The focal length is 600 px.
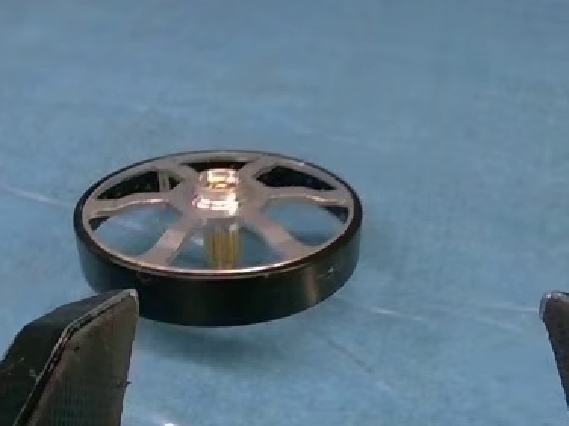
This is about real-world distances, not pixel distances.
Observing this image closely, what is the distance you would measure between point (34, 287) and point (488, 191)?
161 millimetres

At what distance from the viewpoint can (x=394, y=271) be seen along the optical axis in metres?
0.190

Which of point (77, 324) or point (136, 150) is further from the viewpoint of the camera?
point (136, 150)

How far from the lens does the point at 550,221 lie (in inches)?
8.14

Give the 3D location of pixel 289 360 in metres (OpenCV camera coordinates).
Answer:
(0.002, 0.042, 0.165)

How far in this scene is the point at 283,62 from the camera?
0.303 meters

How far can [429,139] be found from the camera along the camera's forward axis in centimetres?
24.7

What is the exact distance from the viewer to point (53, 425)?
0.067 metres

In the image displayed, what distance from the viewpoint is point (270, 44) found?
1.045ft

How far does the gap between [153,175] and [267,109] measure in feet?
0.266

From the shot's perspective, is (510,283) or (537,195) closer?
(510,283)

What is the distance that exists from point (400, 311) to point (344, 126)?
0.104 m

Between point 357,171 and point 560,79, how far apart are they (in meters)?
0.123

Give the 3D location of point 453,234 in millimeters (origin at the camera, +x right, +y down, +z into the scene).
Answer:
(57, 8, 202)

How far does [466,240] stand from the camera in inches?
7.88

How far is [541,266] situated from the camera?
7.48 inches

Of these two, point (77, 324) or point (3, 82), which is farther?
point (3, 82)
